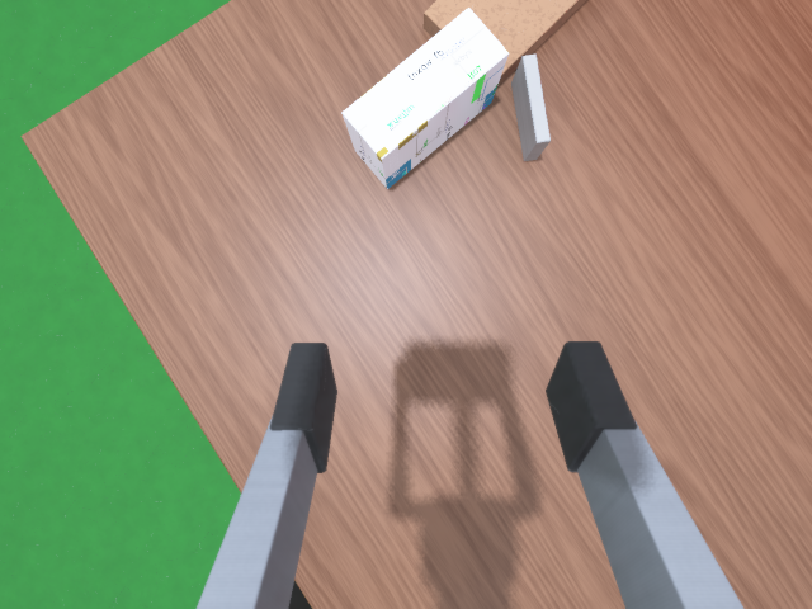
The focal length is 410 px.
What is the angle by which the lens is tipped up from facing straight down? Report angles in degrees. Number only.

2

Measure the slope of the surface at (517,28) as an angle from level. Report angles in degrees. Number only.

0

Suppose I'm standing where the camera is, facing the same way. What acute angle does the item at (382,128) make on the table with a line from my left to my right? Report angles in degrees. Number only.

40

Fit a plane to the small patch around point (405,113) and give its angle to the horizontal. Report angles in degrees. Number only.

0

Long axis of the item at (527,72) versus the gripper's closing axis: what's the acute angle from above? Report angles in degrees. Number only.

82

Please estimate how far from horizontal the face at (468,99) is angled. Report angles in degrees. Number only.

90

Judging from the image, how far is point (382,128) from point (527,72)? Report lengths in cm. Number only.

13.2

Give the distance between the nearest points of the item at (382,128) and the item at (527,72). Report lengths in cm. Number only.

2.0

